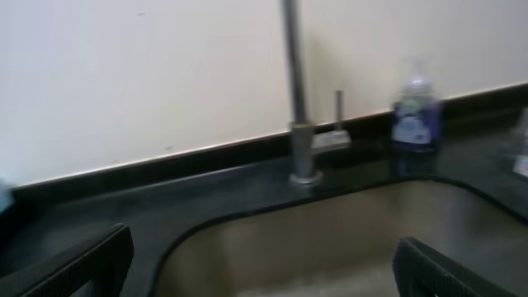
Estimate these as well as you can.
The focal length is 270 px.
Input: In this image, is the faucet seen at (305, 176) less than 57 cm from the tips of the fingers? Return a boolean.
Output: True
